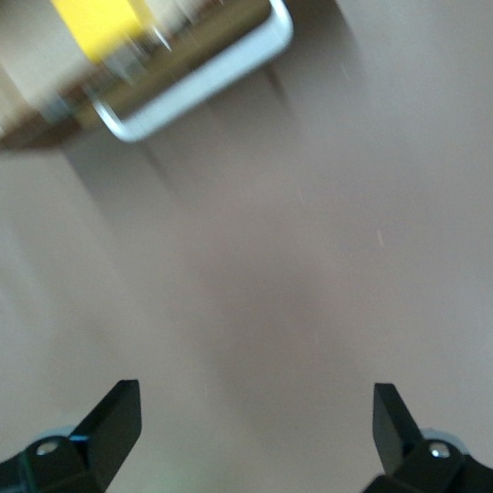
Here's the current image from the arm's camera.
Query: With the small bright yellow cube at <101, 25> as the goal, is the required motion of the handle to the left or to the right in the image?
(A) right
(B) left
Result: B
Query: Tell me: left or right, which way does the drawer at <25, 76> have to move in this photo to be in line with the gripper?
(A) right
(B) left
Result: A
